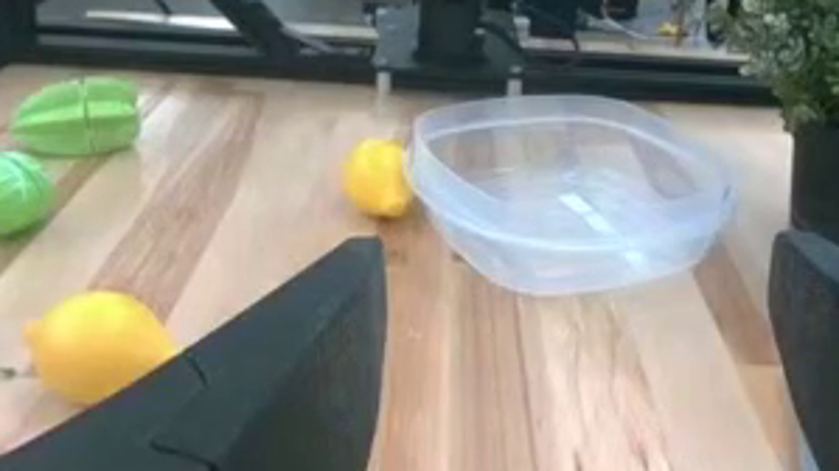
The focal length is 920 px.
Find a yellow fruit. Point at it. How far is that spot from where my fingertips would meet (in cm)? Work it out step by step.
Where the fingertips would meet: at (584, 267), depth ≈ 10.9 cm
Yellow fruit: at (102, 343), depth ≈ 34.5 cm
Forward = object depth − fingertip depth = 34.5 − 10.9 = 23.6 cm
Right of the fingertips ≈ -16.0 cm
Down from the fingertips ≈ 6.9 cm
Straight-line distance = √(forward² + right² + down²) = √(23.6² + (-16.0)² + 6.9²) = 29.3 cm
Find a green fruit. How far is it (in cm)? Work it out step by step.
Pixel: (77, 119)
Edge pixels: (70, 82), (80, 154)
Apparent size = √((80 − 70)² + (154 − 82)²) = 73 px
Actual size ≈ 4.8 cm
Depth = focal length × actual size ÷ apparent size = 920 × 4.8 ÷ 73 = 60.5 cm
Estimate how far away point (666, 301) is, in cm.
46.9
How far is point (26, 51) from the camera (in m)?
0.737
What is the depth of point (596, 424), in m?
0.374
